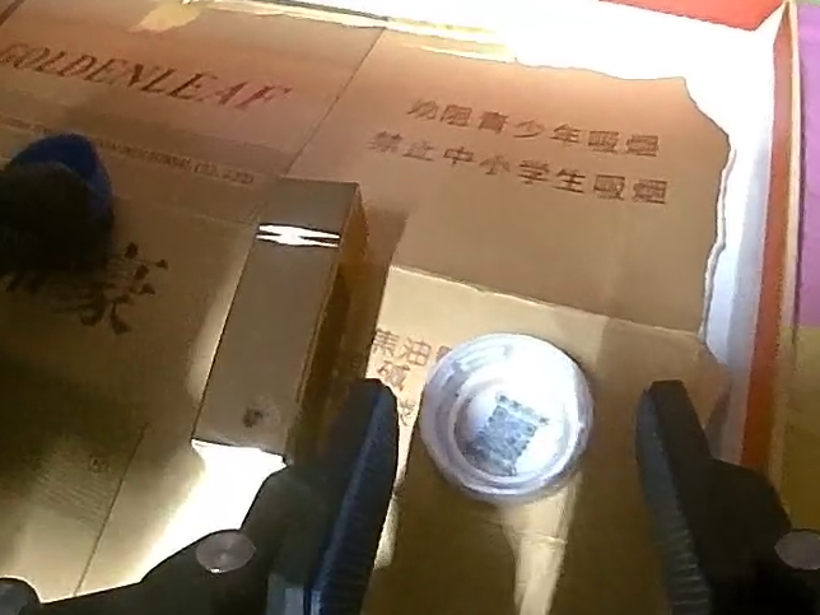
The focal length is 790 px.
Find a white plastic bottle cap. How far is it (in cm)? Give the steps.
Position in the image: (506, 419)
Endpoints: (421, 396), (588, 437)
Span in pixels = √((588 − 421)² + (437 − 396)²) = 172 px
Actual span ≈ 3.1 cm
Distance from the camera = focal length × actual span ÷ span in pixels = 790 × 3.1 ÷ 172 = 14.2 cm
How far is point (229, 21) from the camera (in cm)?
22.7
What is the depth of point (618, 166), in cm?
18.8
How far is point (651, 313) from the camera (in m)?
0.160
